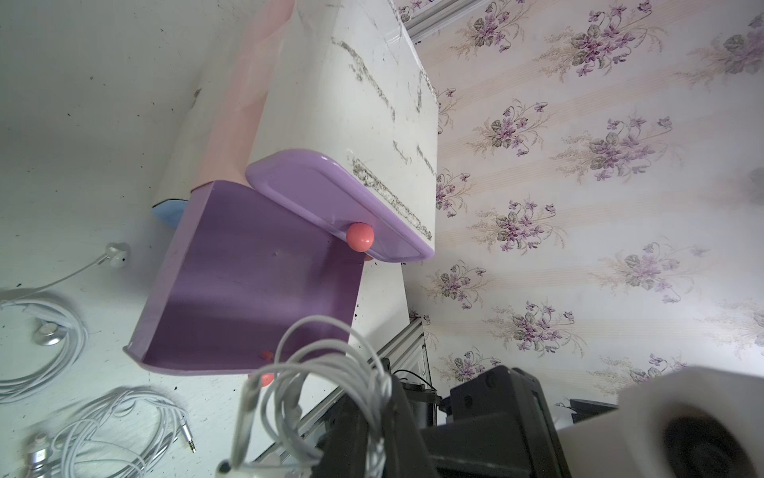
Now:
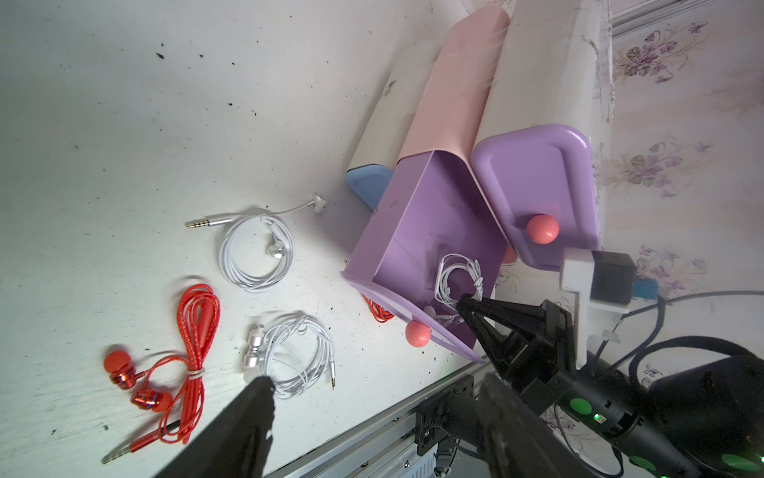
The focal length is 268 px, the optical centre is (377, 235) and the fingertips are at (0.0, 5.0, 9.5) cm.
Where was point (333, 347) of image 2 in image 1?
[183, 408]
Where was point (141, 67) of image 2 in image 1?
out of view
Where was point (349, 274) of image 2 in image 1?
[130, 352]
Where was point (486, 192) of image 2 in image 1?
[287, 208]
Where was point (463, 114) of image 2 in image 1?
[243, 133]
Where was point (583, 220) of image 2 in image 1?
[390, 222]
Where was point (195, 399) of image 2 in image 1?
out of view
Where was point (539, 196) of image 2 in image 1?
[338, 208]
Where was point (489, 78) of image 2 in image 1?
[265, 88]
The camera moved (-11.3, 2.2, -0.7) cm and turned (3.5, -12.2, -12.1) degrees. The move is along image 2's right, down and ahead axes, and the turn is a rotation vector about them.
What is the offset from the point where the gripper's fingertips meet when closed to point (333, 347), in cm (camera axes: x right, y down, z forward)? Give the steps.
In image 1: (183, 408)
Lens distortion: small
With the camera's turn undone = (183, 408) rotated by (-3.5, 12.2, 12.1) degrees = (225, 372)
Disparity in x = 225 - 333 = -108 px
Pixels from centre = 225 - 377 = -152 px
Depth = (focal length * move right - pixels from centre * move ahead) / disparity = (268 * (-11.3) - (-152) * (-0.7)) / (-108) = (-3028.4 - 106.4) / (-108) = -3134.8 / (-108) = 29.0 cm
Right of the camera ~ -4.7 cm
Down from the camera ~ 11.3 cm
Offset = (right, down, depth) - fingertips = (-4.7, 11.3, 29.0) - (0.0, 5.0, 9.5) = (-4.7, 6.3, 19.5) cm
If I closed now, would that point be between the fingertips? no
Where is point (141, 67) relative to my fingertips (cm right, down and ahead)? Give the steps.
In image 1: out of view, so can't triangulate
Depth by eye ~ 18.5 cm
Right of the camera ~ -16.3 cm
Down from the camera ~ -10.9 cm
Offset = (right, down, depth) - fingertips = (-16.3, -10.9, 18.5) - (0.0, 5.0, 9.5) = (-16.3, -15.9, 9.0) cm
If I closed now, would that point be between the fingertips? no
